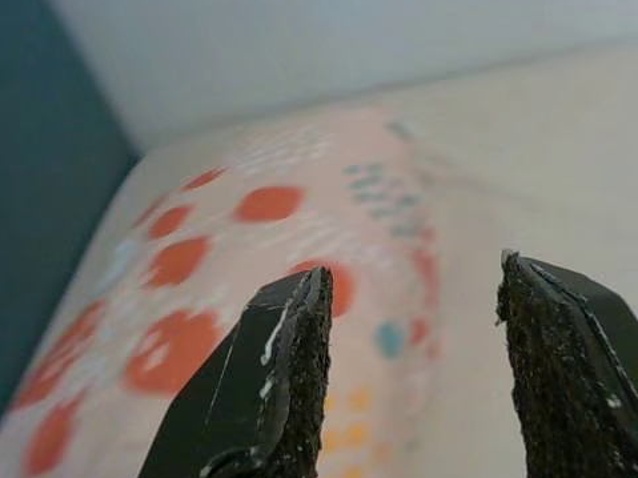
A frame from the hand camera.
Operator: Tell me the distance from the viewpoint to the spot at pixel (63, 24).
Robot: 0.939 meters
Operator: In three-dimensional space, how far apart are the spot at pixel (60, 8) and the spot at pixel (400, 306)?
Robot: 0.821 meters
Operator: When you look at this picture and think about how far things are from the camera, which would you say is nearer, the spot at pixel (60, 8) or the spot at pixel (350, 301)?
Robot: The spot at pixel (350, 301)
